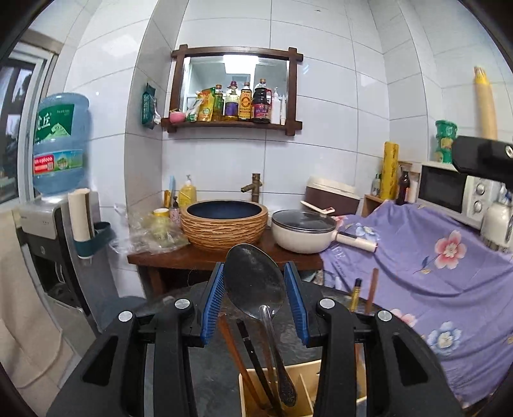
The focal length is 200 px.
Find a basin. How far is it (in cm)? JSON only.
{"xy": [224, 225], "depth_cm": 69.4}
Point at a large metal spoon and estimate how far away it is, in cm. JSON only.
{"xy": [255, 282], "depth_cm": 11.2}
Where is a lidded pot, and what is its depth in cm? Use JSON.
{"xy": [303, 229], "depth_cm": 71.5}
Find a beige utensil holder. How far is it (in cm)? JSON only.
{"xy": [308, 375], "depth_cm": 17.3}
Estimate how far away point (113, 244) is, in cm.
62.5
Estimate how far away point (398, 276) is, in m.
0.58
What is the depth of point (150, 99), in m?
0.67
